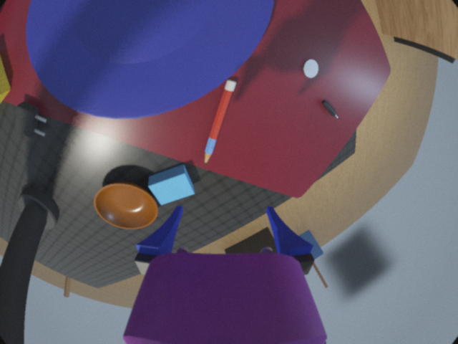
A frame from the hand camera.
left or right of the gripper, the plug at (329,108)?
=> Right.
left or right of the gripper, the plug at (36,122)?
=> Left.
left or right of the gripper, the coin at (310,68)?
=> Right.
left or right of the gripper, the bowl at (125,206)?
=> Left.
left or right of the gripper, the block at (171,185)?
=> Left.
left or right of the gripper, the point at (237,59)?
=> Right.
